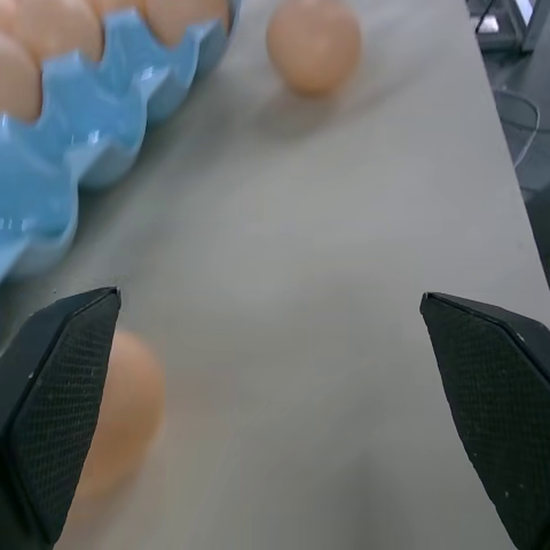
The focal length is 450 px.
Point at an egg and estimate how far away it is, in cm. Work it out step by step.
Pixel: (314, 34)
Opposite edges: (267, 47), (361, 47)
Apparent span = 361 - 267 = 94 px
Physical span ≈ 4.4 cm
Distance from the camera = focal length * physical span / apparent span = 450 * 4.4 / 94 = 21.1 cm
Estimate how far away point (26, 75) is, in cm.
18.2
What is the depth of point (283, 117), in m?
0.218
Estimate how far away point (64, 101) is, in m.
0.187
